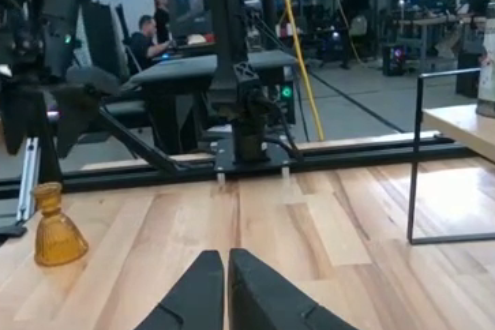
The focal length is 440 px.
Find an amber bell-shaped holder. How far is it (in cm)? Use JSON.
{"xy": [60, 243], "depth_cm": 54.5}
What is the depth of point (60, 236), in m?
0.546
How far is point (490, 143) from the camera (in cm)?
31.6
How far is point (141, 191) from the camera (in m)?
0.763
